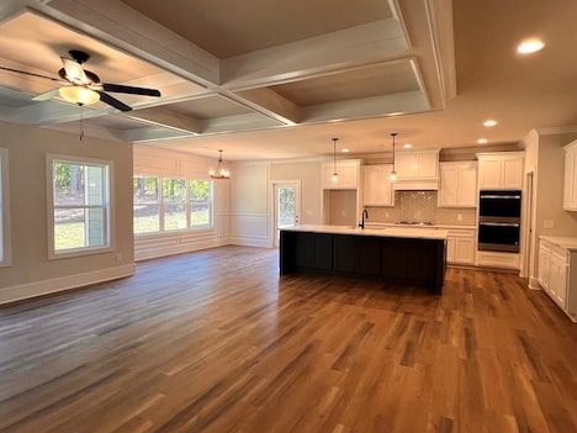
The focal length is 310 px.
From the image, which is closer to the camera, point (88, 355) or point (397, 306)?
point (88, 355)

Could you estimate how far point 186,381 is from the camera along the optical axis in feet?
8.58

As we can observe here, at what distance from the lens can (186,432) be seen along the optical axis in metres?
2.06

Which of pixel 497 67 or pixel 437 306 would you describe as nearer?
pixel 497 67

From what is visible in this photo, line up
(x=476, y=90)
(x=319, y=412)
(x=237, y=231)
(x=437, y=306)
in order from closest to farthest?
(x=319, y=412) < (x=476, y=90) < (x=437, y=306) < (x=237, y=231)

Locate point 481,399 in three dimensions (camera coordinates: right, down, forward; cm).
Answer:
(144, 135, 228)

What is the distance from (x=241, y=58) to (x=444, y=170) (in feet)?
18.1

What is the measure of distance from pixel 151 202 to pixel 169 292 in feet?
12.1

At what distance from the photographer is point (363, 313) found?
4055 millimetres

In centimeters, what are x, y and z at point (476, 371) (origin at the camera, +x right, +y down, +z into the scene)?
(162, 133, 264)

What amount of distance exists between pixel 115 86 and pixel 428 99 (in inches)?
122

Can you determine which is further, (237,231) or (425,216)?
(237,231)

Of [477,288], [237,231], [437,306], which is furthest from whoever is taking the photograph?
[237,231]

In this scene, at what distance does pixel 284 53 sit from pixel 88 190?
4.89 m

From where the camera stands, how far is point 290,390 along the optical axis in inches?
96.2

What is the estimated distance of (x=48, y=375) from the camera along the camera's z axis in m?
2.76

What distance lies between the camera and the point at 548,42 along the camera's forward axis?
2.30 meters

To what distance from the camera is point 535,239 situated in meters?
5.10

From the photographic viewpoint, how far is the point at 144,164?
7.62 m

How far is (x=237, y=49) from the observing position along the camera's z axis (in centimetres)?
285

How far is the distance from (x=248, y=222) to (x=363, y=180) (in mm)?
3981

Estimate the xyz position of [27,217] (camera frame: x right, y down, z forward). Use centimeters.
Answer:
(-392, 1, 499)

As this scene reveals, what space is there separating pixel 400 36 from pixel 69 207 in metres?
5.79
